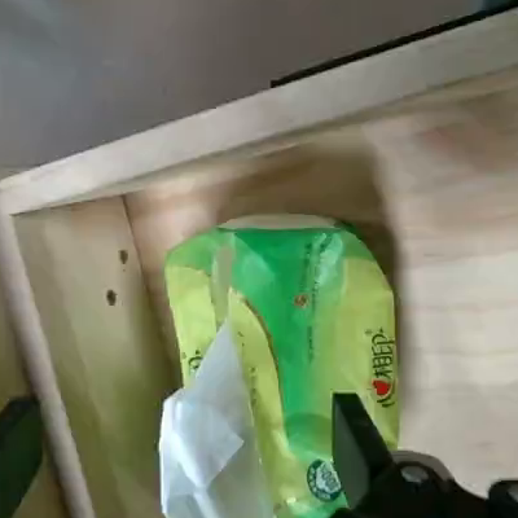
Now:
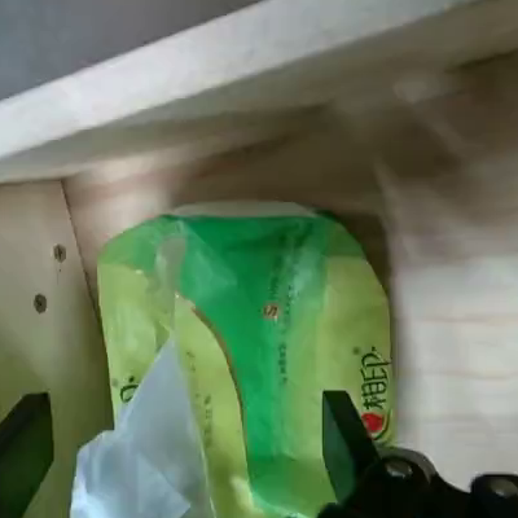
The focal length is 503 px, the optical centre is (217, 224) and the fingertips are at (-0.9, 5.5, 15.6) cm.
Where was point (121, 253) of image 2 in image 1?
[184, 257]
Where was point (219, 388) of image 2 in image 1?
[261, 360]
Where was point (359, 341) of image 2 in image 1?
[370, 324]
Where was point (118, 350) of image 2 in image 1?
[186, 331]
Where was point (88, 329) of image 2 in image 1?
[147, 318]
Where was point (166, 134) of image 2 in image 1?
[214, 163]
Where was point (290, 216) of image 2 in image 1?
[315, 228]
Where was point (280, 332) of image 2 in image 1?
[308, 317]
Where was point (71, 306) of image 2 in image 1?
[134, 299]
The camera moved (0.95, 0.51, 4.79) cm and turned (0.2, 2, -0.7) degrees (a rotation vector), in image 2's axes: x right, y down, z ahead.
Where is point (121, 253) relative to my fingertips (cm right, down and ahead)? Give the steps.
In image 1: (184, 257)
Lens distortion: small
Without the rotation = (184, 257) rotated by (-0.2, -2, 0.7) degrees = (166, 258)
Shift in x = 166 − 121 = 45 px
Pixels from centre = 166 − 217 = -51 px
Depth = (focal length × move right − pixels from centre × move ahead) ÷ shift = (503 × 0.95 − (-51) × 4.79) ÷ 45 = (477.85 − (-244.29)) ÷ 45 = 722.14 ÷ 45 = 16.0 cm
Right of the camera = (x − centre x) × depth ÷ focal length = (121 − 217) × 16.0 ÷ 503 = -3.1 cm
Down from the camera = (y − centre y) × depth ÷ focal length = (253 − 224) × 16.0 ÷ 503 = 0.9 cm
From the fingertips = (right, down, depth) − fingertips = (-3.1, 0.9, 16.0) − (-0.9, 5.5, 15.6) = (-2.2, -4.6, 0.4) cm
Between the fingers? no
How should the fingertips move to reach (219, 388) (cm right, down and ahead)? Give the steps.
In image 1: (261, 360)
Lens distortion: small
Without the rotation = (261, 360) rotated by (-0.2, -2, 0.7) degrees = (242, 362)
Shift in y = 362 − 388 = -26 px
Pixels from centre = 362 − 224 = 138 px
Depth = (focal length × move down − pixels from centre × move ahead) ÷ shift = (503 × 0.51 − 138 × 4.79) ÷ (-26) = (256.53 − 661.02) ÷ (-26) = -404.49 ÷ (-26) = 15.6 cm
Right of the camera = (x − centre x) × depth ÷ focal length = (219 − 217) × 15.6 ÷ 503 = 0.1 cm
Down from the camera = (y − centre y) × depth ÷ focal length = (388 − 224) × 15.6 ÷ 503 = 5.1 cm
From the fingertips = (right, down, depth) − fingertips = (0.1, 5.1, 15.6) − (-0.9, 5.5, 15.6) = (1.0, -0.4, 0.0) cm
Between the fingers? yes
